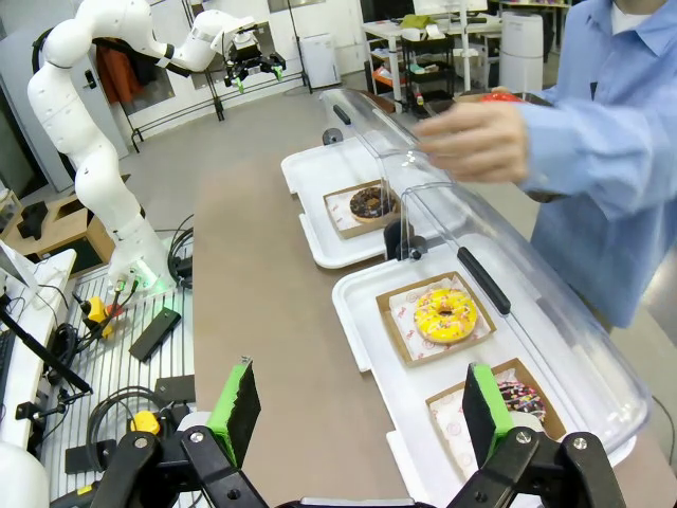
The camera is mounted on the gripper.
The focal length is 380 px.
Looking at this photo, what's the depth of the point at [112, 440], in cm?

64.3cm

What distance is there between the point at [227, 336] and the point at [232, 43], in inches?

26.9in

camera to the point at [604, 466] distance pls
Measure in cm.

7.0cm

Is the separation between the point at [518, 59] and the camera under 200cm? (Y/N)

N

